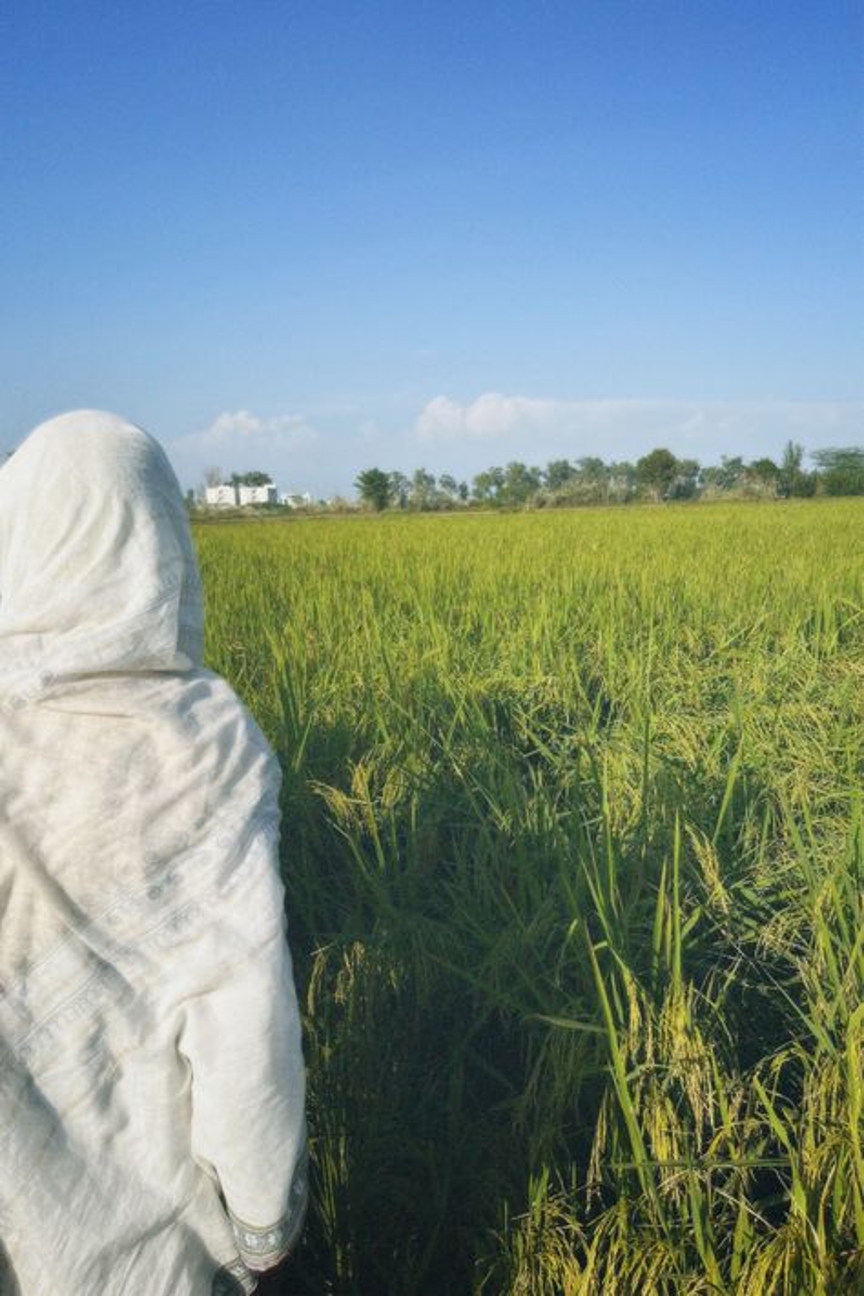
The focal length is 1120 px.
Input: I need the actual distance from the embroidered sleeve cuff @ [276, 1233] to the point at [15, 688], not the on-screen one.
Output: Approx. 587 mm.
Input: I need the actual distance from the point at [110, 664] to the point at [17, 1094], not the on-screen one.
Output: Approx. 408 mm.
Input: What's the z-distance of the embroidered sleeve cuff @ [276, 1233] from the camera?
Output: Approx. 1085 mm.
Input: In this picture, how far from the camera is the point at [17, 1094]?
Output: Approx. 1036 mm.
Input: Please report the distance between the lens and the point at [15, 688].
Output: Approx. 1082 mm.
Input: From where this photo was taken, how far away is the point at [152, 761]?
Output: Approx. 1088 mm.
